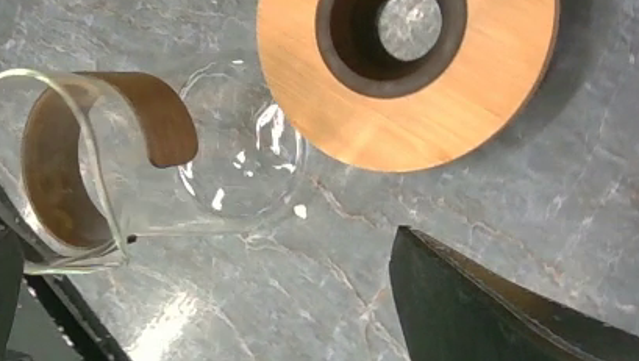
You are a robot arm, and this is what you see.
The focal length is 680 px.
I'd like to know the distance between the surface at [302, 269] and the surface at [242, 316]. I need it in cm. 4.6 cm
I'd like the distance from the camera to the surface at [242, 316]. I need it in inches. 13.8 in
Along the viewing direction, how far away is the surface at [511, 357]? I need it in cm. 9.7 cm
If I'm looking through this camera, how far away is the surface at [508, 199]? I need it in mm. 286 mm
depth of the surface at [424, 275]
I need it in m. 0.133 m
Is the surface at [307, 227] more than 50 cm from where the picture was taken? no
